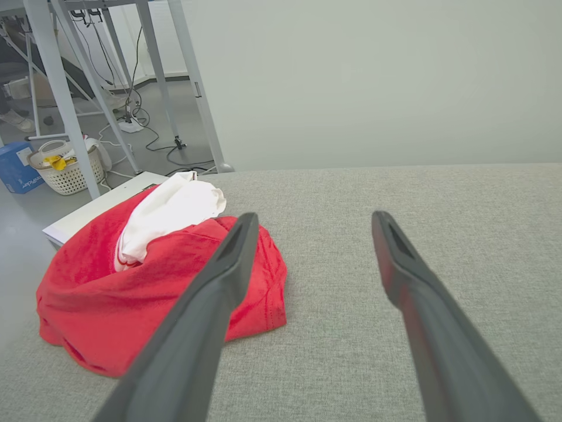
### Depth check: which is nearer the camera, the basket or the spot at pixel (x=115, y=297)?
spot at pixel (x=115, y=297)

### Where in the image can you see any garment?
(x=123, y=286)

